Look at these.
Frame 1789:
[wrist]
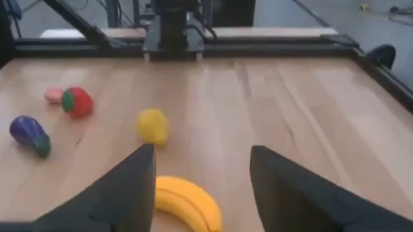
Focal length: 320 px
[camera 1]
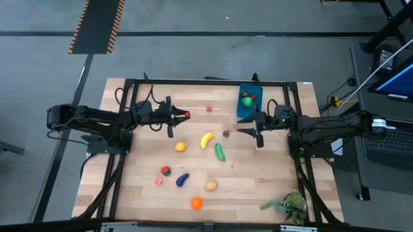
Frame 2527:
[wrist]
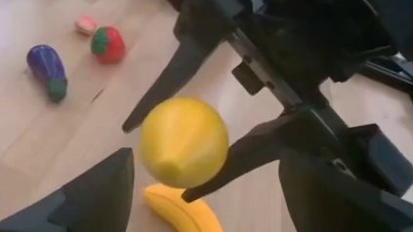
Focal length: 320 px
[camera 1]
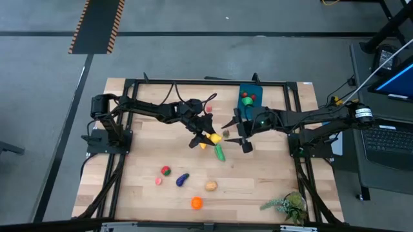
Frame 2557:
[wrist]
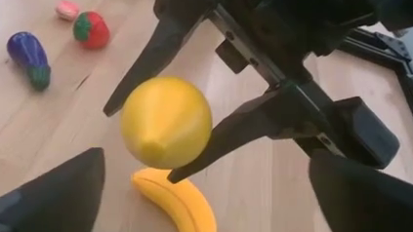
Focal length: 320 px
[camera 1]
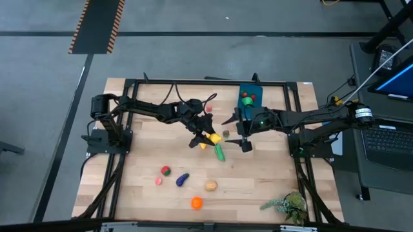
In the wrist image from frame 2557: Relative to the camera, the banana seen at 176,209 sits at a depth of 27.4 cm.
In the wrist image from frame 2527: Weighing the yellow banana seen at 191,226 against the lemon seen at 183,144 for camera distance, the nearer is the lemon.
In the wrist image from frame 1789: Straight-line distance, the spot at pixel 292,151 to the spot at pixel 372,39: 329.7 cm.
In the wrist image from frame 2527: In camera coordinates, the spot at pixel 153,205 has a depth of 28.6 cm.
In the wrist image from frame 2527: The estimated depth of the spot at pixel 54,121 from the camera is 32.2 cm.
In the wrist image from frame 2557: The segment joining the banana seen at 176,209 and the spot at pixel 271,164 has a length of 14.7 cm.
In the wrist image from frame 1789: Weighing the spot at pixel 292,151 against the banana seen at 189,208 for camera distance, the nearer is the banana seen at 189,208.
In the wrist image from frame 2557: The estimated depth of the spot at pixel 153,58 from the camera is 15.9 cm.
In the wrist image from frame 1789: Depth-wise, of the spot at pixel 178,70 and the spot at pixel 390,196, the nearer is the spot at pixel 390,196.
